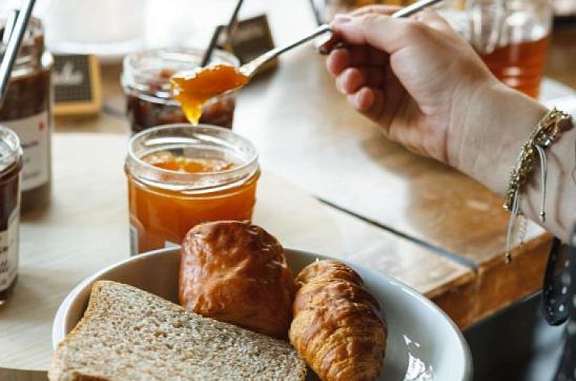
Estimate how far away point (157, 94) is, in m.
0.83
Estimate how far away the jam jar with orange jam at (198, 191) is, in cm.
70.6
